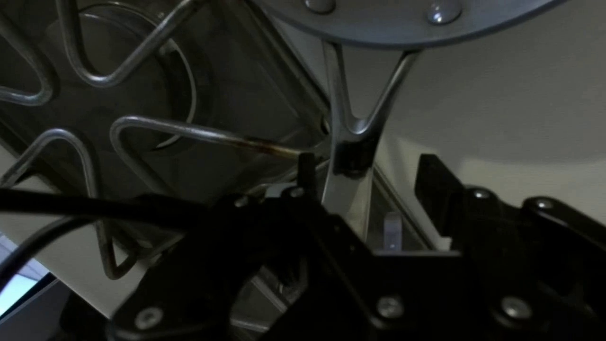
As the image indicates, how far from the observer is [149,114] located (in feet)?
0.713

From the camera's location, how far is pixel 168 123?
194 millimetres

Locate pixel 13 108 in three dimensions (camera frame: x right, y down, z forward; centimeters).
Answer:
(-20.6, -4.5, 24.7)

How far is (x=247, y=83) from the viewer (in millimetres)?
222

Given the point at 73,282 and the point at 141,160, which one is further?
the point at 73,282

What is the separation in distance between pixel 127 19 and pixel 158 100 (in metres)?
0.049

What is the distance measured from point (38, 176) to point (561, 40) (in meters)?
0.351

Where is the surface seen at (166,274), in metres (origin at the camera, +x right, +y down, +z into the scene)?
(-0.034, 0.025, 0.086)

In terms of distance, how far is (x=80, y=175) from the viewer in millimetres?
267

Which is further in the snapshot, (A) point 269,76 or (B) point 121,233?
(B) point 121,233

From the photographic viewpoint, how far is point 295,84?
0.679 ft

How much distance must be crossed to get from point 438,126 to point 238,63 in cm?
12.8

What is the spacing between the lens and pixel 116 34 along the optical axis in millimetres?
199

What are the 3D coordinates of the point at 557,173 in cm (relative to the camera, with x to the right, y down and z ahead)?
(15.0, 0.1, 20.7)

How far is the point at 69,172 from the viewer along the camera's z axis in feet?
0.872

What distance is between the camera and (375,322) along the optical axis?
67 mm

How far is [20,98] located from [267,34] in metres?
0.143

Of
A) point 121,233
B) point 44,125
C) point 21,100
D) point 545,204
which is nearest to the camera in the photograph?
point 545,204

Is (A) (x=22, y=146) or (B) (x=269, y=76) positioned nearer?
(B) (x=269, y=76)

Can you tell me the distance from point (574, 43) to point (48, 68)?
0.902 feet

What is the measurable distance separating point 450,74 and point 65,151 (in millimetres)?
269

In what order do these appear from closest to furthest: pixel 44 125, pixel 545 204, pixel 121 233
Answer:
pixel 545 204 < pixel 44 125 < pixel 121 233

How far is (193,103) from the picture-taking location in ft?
0.759
